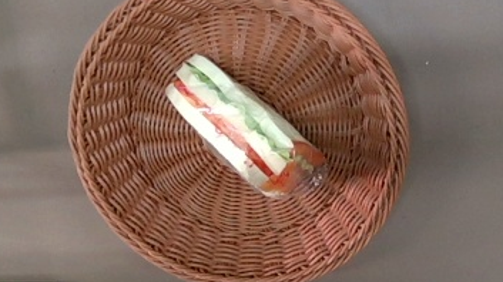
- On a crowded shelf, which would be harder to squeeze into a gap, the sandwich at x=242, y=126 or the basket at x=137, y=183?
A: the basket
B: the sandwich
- A
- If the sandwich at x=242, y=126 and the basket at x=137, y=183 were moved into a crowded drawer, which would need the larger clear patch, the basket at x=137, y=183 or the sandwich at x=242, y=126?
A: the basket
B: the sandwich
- A
